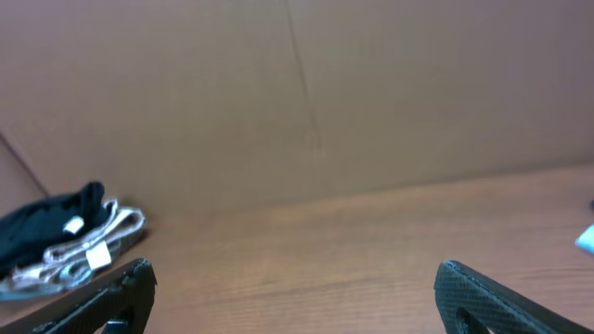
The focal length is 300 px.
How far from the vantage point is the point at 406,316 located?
35.3 centimetres

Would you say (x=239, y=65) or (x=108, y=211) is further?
(x=108, y=211)

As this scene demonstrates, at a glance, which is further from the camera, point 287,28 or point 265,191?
point 265,191

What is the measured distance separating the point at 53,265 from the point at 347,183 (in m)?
0.615

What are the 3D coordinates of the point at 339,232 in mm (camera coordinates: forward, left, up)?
(550, -82, -122)

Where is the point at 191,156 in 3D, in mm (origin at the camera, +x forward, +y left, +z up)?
(712, 243, 22)

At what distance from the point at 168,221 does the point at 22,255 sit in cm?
29.7

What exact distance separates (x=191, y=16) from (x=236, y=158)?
29.9 centimetres

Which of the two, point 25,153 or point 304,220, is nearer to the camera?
point 304,220

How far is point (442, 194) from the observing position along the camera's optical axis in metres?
0.571

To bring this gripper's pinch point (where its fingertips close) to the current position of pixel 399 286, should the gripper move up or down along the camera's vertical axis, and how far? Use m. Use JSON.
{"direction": "down", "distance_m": 0.125}

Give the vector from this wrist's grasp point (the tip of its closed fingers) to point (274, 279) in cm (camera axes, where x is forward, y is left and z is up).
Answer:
(38.2, 3.1, -14.6)

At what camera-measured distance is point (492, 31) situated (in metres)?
0.486

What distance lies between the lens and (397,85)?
1.810 ft

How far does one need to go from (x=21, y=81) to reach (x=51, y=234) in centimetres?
39.4

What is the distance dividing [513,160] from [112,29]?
835mm

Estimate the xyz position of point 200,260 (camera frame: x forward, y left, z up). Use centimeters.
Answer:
(58.7, 18.4, -18.5)

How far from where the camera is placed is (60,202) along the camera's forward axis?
680 mm

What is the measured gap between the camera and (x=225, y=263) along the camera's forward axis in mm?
553

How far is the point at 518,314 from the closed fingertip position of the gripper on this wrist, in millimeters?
57

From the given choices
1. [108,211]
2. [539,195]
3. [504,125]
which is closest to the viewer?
[539,195]

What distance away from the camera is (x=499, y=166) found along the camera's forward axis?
58.1 cm

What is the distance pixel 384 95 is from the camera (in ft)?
1.849

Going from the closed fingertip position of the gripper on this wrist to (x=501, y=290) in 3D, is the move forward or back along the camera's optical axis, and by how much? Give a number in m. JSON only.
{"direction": "back", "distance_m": 0.024}

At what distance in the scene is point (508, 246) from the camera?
0.409m

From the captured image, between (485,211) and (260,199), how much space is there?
462mm

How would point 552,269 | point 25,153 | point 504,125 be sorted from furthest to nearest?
point 25,153, point 504,125, point 552,269
